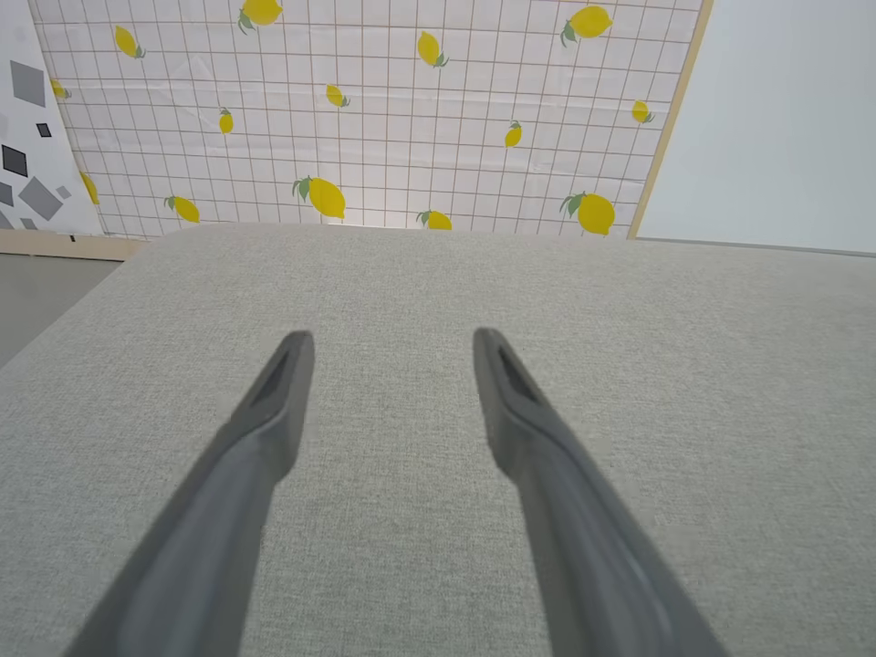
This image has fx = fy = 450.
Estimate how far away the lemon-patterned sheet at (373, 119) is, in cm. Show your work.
Real size: about 124.6 cm
Edge pixels: (65, 119), (665, 119)
Size in pixels = 665 - 65 = 600 px
Depth = focal length * real size / size in pixels = 450 * 124.6 / 600 = 93.5 cm
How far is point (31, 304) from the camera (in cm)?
103.6
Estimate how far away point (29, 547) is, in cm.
20.4
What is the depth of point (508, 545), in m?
0.20
